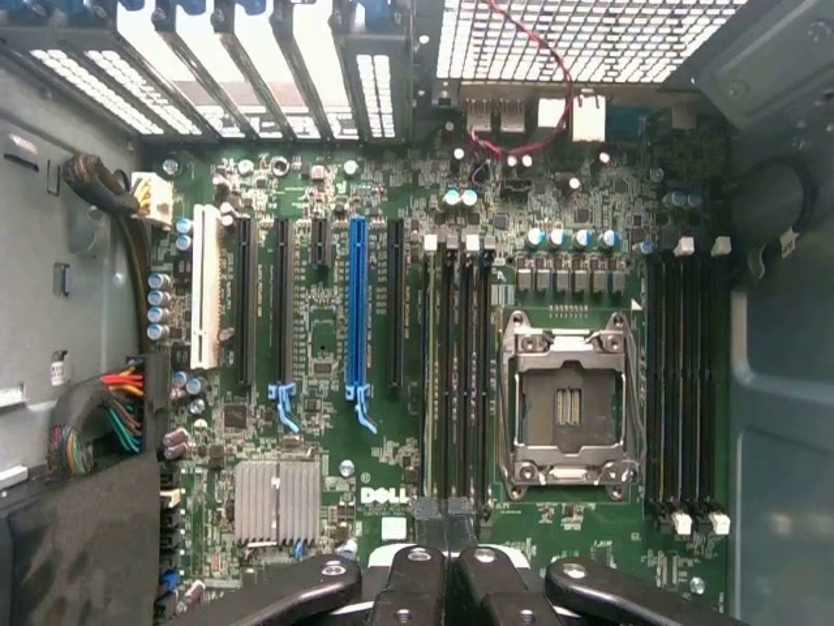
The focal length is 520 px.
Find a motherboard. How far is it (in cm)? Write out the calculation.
Position in the image: (441, 320)
Opposite edges: (172, 362), (726, 360)
Size in the image = √((726 − 172)² + (362 − 360)²) = 554 px
Physical size ≈ 30.8 cm
Distance from the camera = focal length × physical size ÷ size in the image = 520 × 30.8 ÷ 554 = 28.9 cm
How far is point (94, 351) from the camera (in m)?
0.25
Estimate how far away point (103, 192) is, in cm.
22.5
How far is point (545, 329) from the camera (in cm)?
28.5
